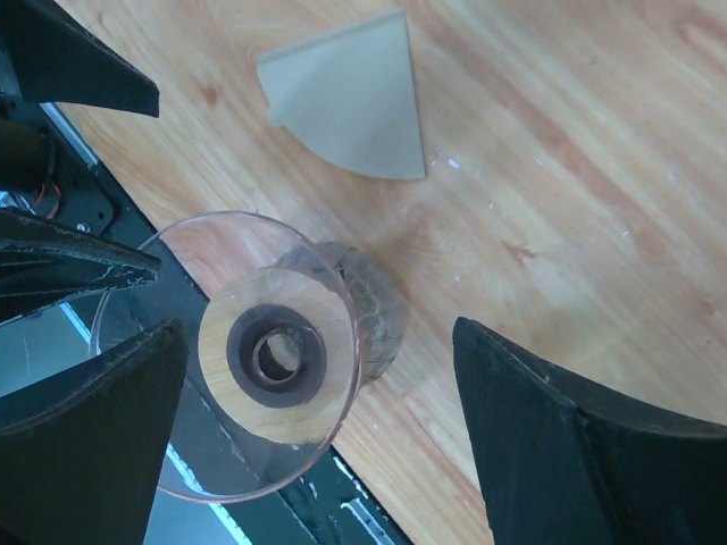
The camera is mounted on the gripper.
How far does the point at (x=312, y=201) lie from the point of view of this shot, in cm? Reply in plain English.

The estimated depth of the point at (x=312, y=201) from the camera is 36.7 centimetres.

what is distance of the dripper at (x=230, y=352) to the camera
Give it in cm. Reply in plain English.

The dripper at (x=230, y=352) is at a depth of 27.3 centimetres.

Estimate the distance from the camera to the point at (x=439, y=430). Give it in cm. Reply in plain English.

Along the camera's viewing axis, the point at (x=439, y=430) is 36.4 centimetres out.

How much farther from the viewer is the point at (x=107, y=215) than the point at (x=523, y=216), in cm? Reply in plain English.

Depth-wise, the point at (x=107, y=215) exceeds the point at (x=523, y=216) by 7.5 centimetres.

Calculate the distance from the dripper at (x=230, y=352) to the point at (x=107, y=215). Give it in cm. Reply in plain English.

The estimated distance from the point at (x=107, y=215) to the dripper at (x=230, y=352) is 22.1 centimetres.

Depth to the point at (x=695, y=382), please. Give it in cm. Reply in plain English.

The range from the camera to the point at (x=695, y=382) is 31.8 centimetres.

